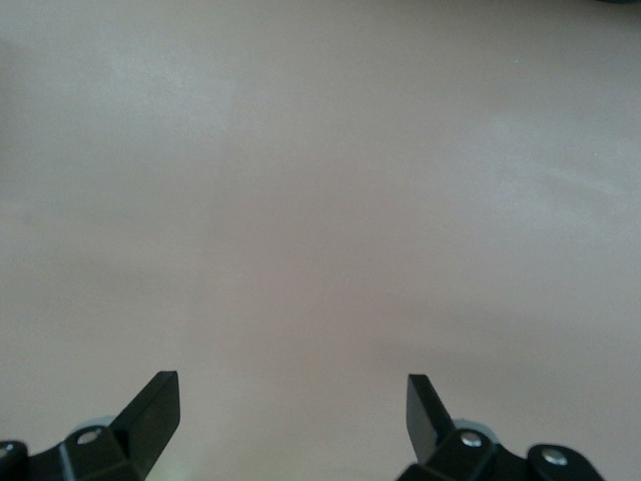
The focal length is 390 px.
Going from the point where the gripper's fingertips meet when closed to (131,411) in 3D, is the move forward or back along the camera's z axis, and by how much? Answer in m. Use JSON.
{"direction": "back", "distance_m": 0.044}

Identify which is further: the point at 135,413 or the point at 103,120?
the point at 103,120

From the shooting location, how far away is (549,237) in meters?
0.563

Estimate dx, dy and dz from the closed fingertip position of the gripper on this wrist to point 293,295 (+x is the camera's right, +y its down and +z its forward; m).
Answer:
(-0.033, 0.020, 0.420)

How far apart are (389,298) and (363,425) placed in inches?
8.39

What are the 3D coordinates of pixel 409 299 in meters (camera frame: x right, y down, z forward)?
(0.129, 0.085, 0.581)

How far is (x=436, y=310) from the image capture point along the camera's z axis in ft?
1.912

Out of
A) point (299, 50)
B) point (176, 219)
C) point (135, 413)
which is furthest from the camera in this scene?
point (176, 219)

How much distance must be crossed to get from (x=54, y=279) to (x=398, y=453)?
0.604 meters

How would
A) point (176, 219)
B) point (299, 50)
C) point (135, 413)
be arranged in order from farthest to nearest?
point (176, 219) > point (299, 50) > point (135, 413)

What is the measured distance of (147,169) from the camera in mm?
559

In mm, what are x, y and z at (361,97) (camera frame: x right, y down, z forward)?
(53, -201, 539)

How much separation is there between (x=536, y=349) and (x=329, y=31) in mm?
556

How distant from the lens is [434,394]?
0.128 m

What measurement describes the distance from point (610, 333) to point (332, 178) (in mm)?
482

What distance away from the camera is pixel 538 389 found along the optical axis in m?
0.598

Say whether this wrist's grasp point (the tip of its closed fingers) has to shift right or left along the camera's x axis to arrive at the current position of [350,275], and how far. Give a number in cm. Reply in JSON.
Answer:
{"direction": "right", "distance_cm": 5.1}

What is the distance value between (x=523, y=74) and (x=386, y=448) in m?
0.596

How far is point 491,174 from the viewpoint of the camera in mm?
551

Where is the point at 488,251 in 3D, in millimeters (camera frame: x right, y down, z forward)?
(243, 13, 568)

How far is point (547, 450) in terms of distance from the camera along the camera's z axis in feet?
0.323

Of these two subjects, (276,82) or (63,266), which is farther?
(63,266)

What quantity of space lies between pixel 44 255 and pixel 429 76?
2.041ft

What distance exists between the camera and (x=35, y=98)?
1.793 feet

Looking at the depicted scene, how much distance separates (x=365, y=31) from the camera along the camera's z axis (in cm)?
52.5

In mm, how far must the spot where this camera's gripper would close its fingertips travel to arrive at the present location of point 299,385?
472
